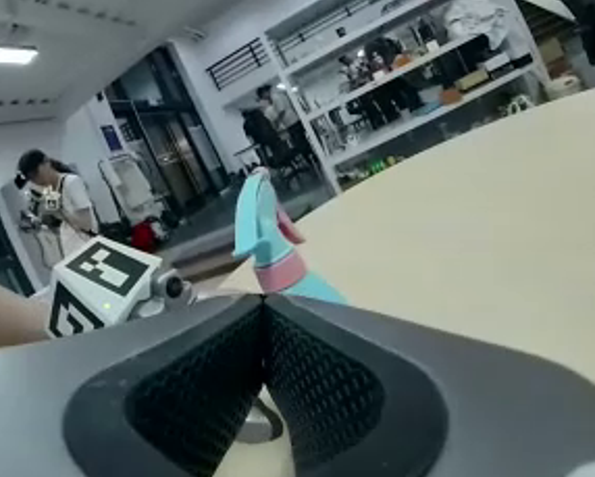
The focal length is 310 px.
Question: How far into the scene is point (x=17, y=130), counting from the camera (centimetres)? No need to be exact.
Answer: 293

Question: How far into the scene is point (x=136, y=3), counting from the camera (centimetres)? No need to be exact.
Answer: 227

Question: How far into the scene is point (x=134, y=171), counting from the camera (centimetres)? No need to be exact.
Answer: 427

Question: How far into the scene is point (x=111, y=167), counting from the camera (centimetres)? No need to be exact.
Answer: 395

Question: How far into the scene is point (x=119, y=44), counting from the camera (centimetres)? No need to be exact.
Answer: 280

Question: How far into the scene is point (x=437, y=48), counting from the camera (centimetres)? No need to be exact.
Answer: 201

